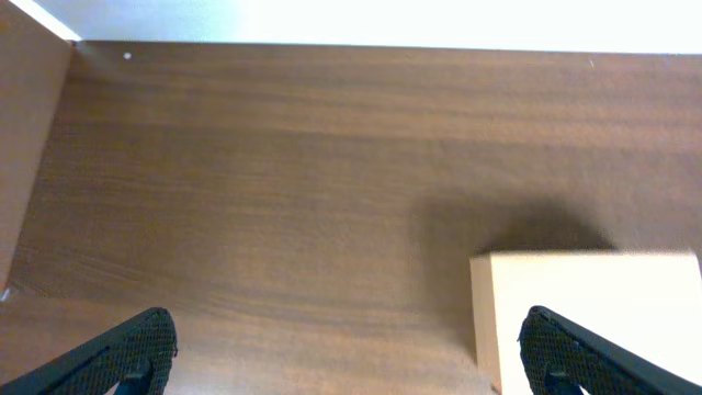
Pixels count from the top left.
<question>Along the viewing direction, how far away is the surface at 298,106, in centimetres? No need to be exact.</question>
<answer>about 54 centimetres</answer>
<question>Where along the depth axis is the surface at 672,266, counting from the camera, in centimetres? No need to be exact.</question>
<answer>about 35 centimetres</answer>
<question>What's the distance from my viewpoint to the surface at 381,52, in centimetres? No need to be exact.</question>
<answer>about 55 centimetres</answer>
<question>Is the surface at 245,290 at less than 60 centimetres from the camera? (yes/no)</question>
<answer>yes</answer>
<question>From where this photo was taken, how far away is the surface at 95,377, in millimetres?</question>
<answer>about 67 millimetres</answer>
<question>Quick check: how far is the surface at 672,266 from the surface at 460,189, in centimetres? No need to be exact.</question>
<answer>about 23 centimetres</answer>
